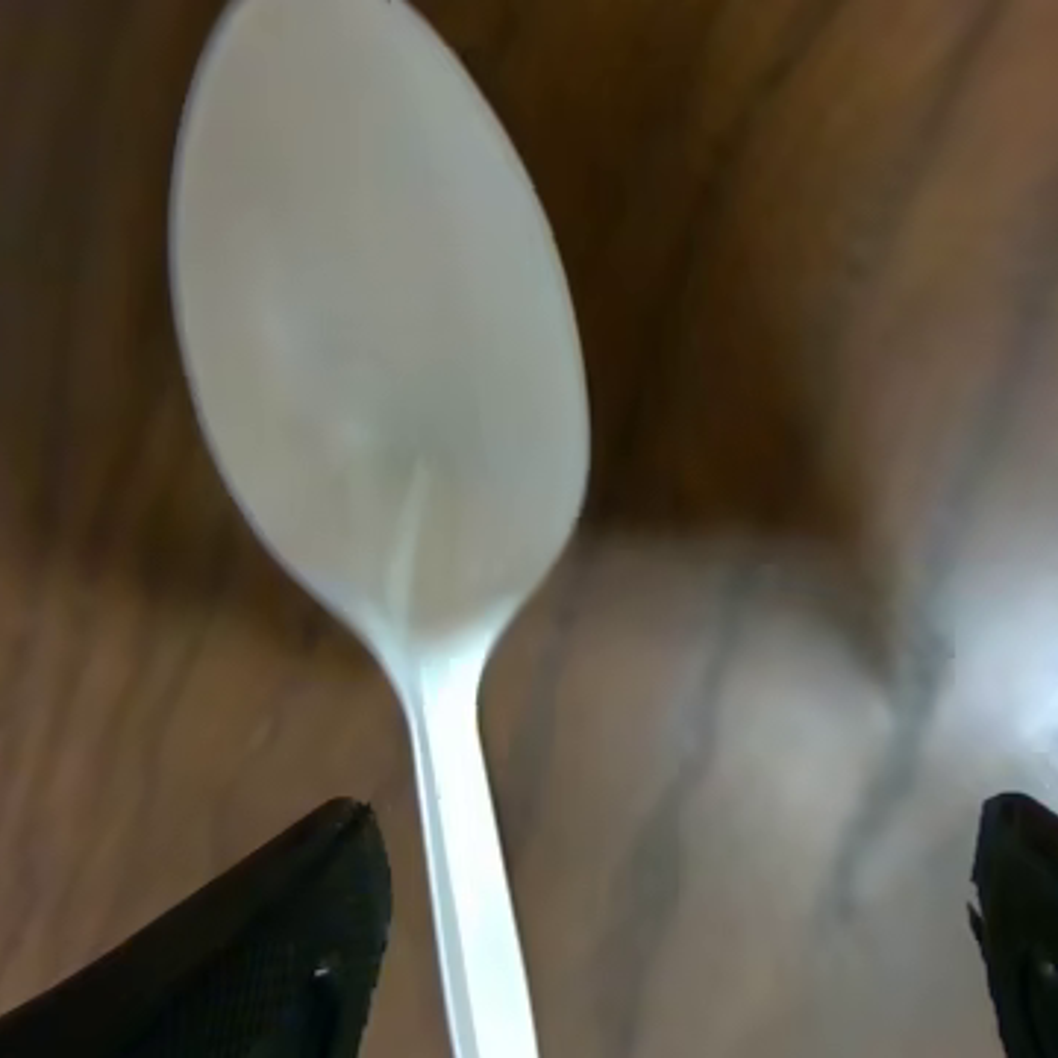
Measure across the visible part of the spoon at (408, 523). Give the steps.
Physical span ≈ 3.4 cm
Edge pixels: (269, 549), (584, 491)
Span in pixels = sqrt((584 - 269)^2 + (549 - 491)^2) = 320 px
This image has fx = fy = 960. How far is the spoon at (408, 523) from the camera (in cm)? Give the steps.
Distance = focal length * physical span / span in pixels = 960 * 3.4 / 320 = 10.2 cm
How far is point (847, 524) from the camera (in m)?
0.103
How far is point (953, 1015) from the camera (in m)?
0.127
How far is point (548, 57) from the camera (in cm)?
8.8
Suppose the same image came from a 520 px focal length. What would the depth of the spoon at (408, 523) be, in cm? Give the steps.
Distance = focal length * physical span / span in pixels = 520 * 3.4 / 320 = 5.5 cm
